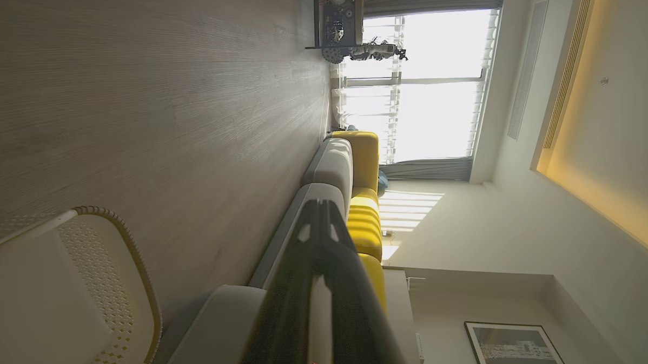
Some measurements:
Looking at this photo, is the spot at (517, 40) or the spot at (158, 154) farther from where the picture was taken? That's the spot at (517, 40).
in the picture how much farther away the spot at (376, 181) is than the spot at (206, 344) Roughly 2.7 m farther from the camera.
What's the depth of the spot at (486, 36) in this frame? About 3.5 m from the camera.
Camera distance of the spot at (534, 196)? Maybe 3.2 m.
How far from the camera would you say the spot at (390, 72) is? 3.8 m from the camera.
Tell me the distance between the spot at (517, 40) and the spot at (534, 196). Just about 2.1 m.
